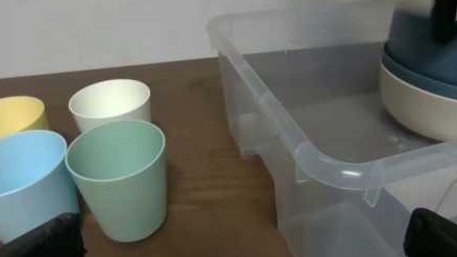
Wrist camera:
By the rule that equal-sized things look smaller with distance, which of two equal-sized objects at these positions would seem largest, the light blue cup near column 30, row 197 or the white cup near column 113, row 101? the light blue cup
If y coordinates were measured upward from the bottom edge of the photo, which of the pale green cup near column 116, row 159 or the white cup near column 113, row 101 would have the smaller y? the pale green cup
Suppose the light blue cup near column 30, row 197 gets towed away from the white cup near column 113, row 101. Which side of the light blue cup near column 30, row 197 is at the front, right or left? left
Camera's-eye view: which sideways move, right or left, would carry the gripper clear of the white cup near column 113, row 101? right
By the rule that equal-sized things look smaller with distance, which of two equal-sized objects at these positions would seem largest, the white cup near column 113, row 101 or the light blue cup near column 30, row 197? the light blue cup
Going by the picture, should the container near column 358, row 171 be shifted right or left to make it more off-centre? right
